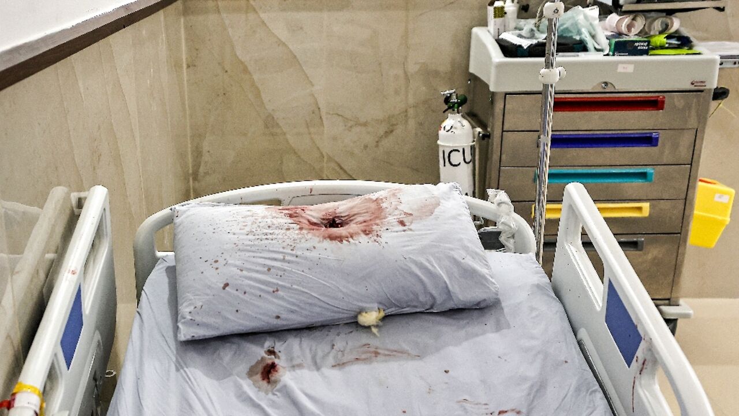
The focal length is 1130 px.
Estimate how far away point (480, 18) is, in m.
3.712
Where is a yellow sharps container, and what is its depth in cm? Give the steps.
Location: (710, 212)
Endpoints: (702, 247), (717, 181)
Size in pixels = √((717 - 702)² + (247 - 181)²) = 68 px
Actual size ≈ 21.8 cm
Distance from the camera = focal length · actual size / size in pixels = 1130 · 21.8 / 68 = 362.3 cm
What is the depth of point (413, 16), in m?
3.691
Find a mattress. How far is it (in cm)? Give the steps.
Location: (367, 363)
Endpoints: (123, 367), (582, 356)
Size in pixels = √((582 - 123)² + (367 - 356)²) = 459 px
Actual size ≈ 88.7 cm
Distance from the camera = focal length · actual size / size in pixels = 1130 · 88.7 / 459 = 218.4 cm
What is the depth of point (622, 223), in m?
3.475
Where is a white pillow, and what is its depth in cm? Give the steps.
Location: (326, 261)
Endpoints: (177, 274), (481, 248)
Size in pixels = √((481 - 177)² + (274 - 248)²) = 305 px
Actual size ≈ 62.8 cm
Distance from the camera = focal length · actual size / size in pixels = 1130 · 62.8 / 305 = 232.7 cm
